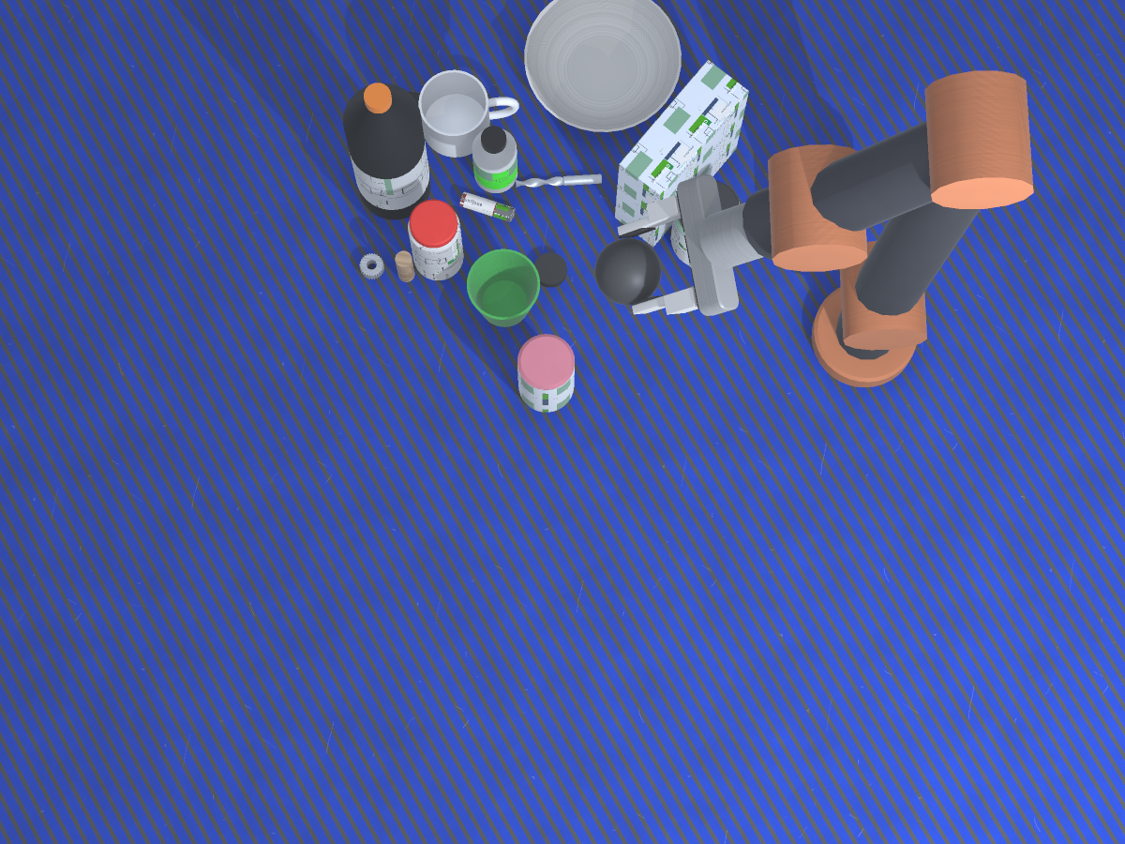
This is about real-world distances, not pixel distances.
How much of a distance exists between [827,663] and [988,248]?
543 mm

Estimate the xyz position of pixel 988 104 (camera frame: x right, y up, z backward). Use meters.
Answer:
(0.386, 0.287, -2.262)

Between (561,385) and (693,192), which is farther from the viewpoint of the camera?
(561,385)

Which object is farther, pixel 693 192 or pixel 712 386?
pixel 712 386

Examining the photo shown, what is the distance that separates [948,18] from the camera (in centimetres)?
308.6

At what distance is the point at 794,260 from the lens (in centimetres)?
247.0

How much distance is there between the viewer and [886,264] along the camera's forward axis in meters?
2.623

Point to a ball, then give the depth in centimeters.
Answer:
(627, 271), 265.9 centimeters

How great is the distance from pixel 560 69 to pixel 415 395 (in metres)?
0.444

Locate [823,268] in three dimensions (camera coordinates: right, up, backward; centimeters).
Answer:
(26.1, 15.3, -250.1)

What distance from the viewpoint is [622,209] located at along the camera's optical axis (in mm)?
2977

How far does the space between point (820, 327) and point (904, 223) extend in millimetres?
471

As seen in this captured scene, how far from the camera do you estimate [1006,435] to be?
2.969 meters

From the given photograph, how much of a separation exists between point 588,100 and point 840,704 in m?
0.792

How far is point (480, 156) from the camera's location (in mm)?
2940

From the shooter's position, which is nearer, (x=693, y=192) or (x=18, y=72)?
(x=693, y=192)

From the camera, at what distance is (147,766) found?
287.7 cm

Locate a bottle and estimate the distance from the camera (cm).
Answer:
[387,150], 279.1 cm

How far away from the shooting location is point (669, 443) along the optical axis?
296.5 centimetres
